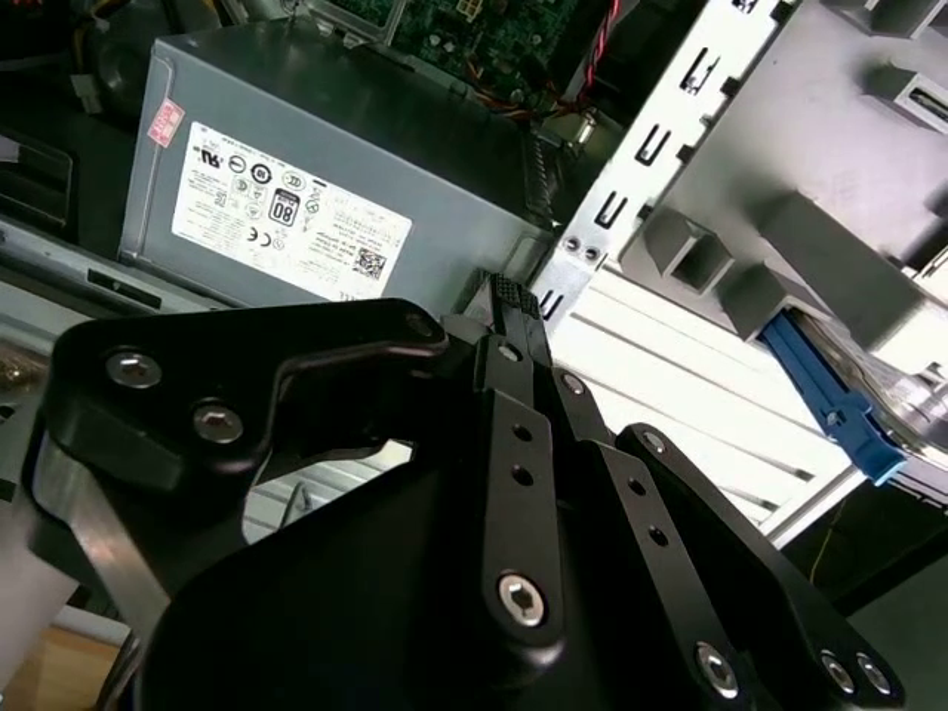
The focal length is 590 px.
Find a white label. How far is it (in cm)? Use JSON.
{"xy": [258, 211], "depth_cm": 20.3}
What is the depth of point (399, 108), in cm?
23.6
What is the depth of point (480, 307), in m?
0.157
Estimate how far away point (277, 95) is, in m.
0.185
